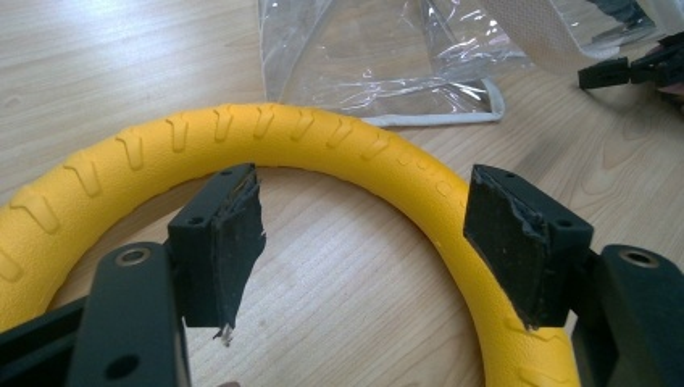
How much distance separates the camera from the bag at (379, 55)? Reply in plain English. Approximately 32.8 cm.
What's the camera's distance to the spot at pixel (499, 16)? Reply in plain English. Roughly 18.8 cm.
Let me know the depth of the spot at pixel (558, 71). Reply in plain English. It's roughly 20.1 cm from the lens.
Distance of the spot at pixel (558, 71) relative to the bag at (379, 55)? Reply in plain English. About 16.7 cm.
Estimate the distance from the camera to the spot at pixel (41, 23). Reply in plain English. About 27.9 cm from the camera.
Can you estimate how far the spot at pixel (429, 212) is from the spot at pixel (41, 23)? Reply in plain English. Estimated: 33.6 cm.
